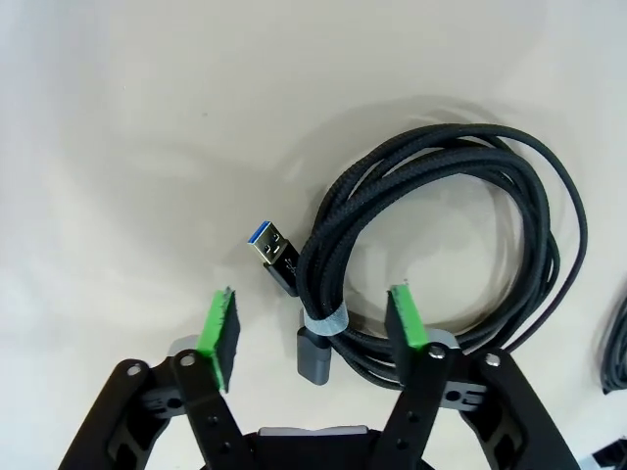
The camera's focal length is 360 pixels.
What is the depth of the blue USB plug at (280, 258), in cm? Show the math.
True size ~ 1.4 cm
Opposite edges: (267, 269), (294, 247)
Apparent size = sqrt((294 - 267)**2 + (269 - 247)**2) = 35 px
Distance = focal length * true size / apparent size = 360 * 1.4 / 35 = 14.4 cm
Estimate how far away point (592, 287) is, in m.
0.18
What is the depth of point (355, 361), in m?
0.16
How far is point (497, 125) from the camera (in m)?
0.13
